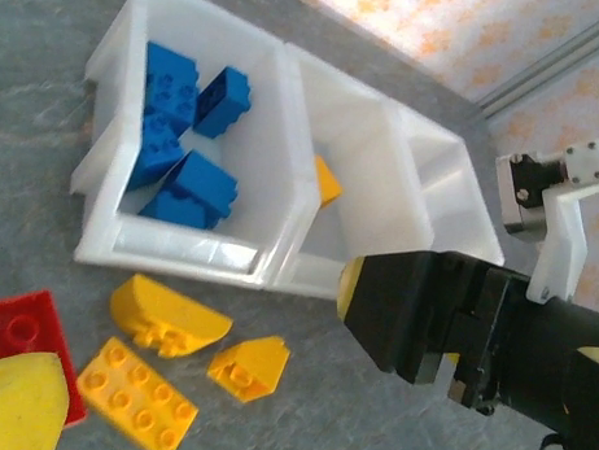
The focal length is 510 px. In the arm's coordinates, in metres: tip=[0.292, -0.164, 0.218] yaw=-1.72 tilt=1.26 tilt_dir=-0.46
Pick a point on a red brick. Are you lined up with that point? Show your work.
Red brick: at (16, 332)
Spot straight below the gripper: below the picture
Gap right in the picture: about -0.015 m
Gap up in the picture: about 0.062 m
Picture right, in the arm's axes = (cos(yaw), sin(yaw)) = (cos(-1.72), sin(-1.72)) = (-0.149, -0.989)
Picture up, in the arm's axes = (-sin(yaw), cos(yaw)) = (0.989, -0.149)
Move = gap right * picture right + gap up * picture up = -0.015 * (-0.149, -0.989) + 0.062 * (0.989, -0.149) = (0.064, 0.006) m
New position = tip + move = (0.292, -0.164) + (0.064, 0.006) = (0.356, -0.158) m
Distance to move = sqrt(0.064^2 + 0.006^2) = 0.064 m
Lined up (within 0.02 m)? 0.064 >= 0.02, so no
